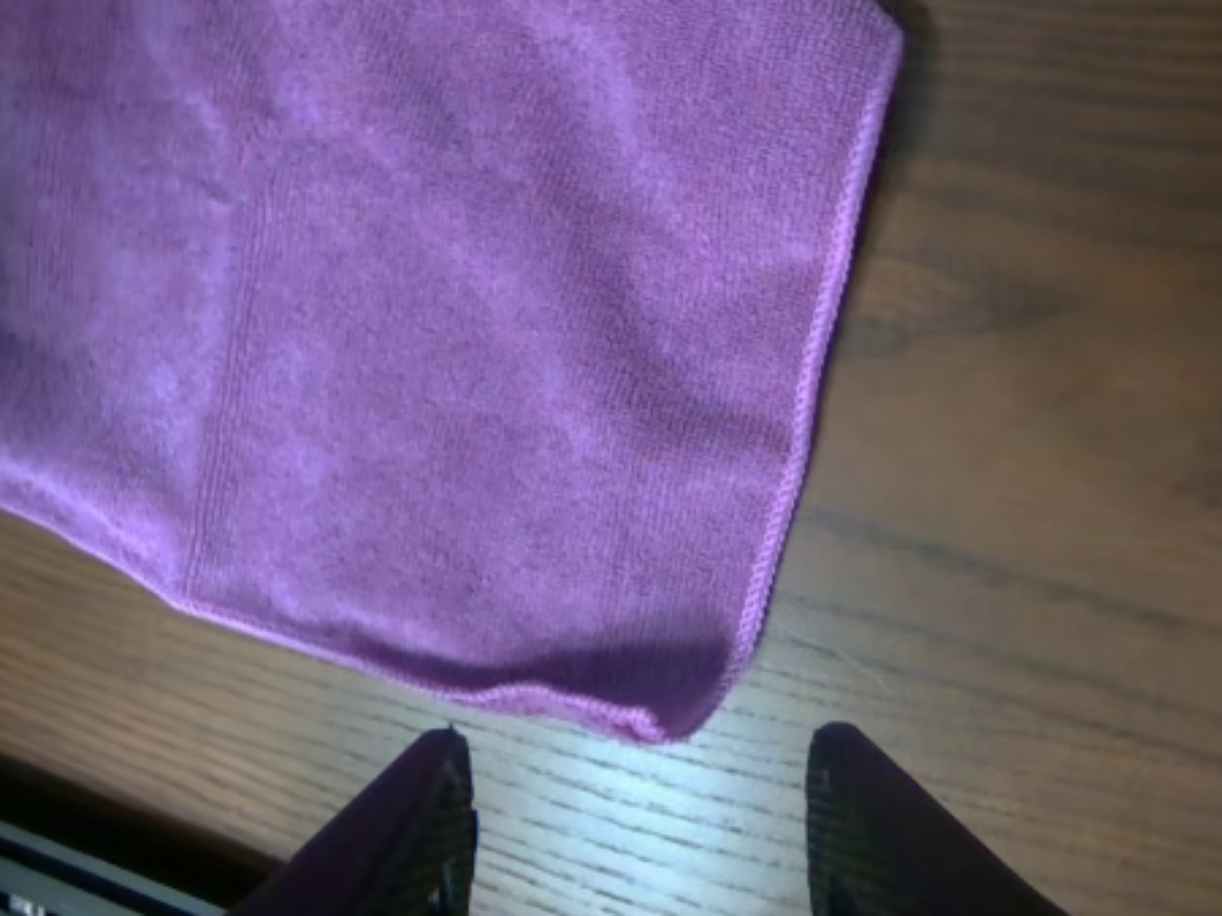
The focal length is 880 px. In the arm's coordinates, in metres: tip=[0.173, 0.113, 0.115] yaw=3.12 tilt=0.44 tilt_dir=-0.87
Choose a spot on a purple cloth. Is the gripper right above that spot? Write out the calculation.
Purple cloth: pixel (380, 272)
Spot straight below the gripper: (785, 561)
Gap right in the picture ~ -0.113 m
Gap up in the picture ~ 0.073 m
Picture right, in the arm's axes = (cos(yaw), sin(yaw)) = (cos(3.12), sin(3.12)) = (-1.000, 0.022)
Picture up, in the arm's axes = (-sin(yaw), cos(yaw)) = (-0.022, -1.000)
Move = gap right * picture right + gap up * picture up = -0.113 * (-1.000, 0.022) + 0.073 * (-0.022, -1.000) = (0.111, -0.075) m
Target = tip + move = (0.173, 0.113) + (0.111, -0.075) = (0.284, 0.038) m
Distance to move = sqrt(0.111**2 + (-0.075)**2) = 0.134 m
Lined up (within 0.02 m)? 0.134 >= 0.02, so no
